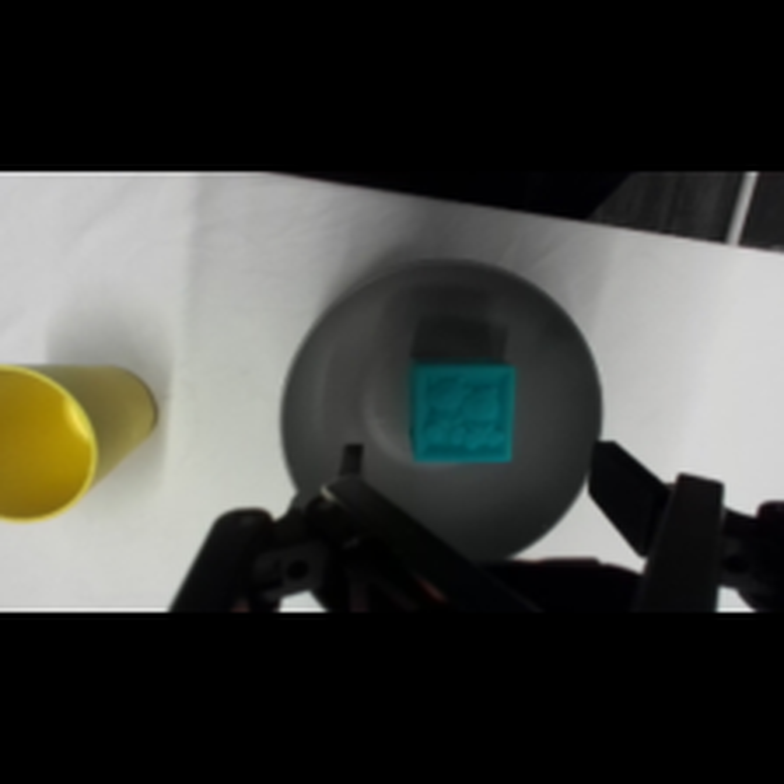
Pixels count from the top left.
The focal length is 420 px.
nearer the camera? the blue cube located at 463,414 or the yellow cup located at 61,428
Should be the blue cube.
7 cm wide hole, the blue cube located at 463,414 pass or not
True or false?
true
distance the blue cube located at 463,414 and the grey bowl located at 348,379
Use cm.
Best guess: 8.4 cm.
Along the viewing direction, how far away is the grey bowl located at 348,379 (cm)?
27.4 cm, roughly.
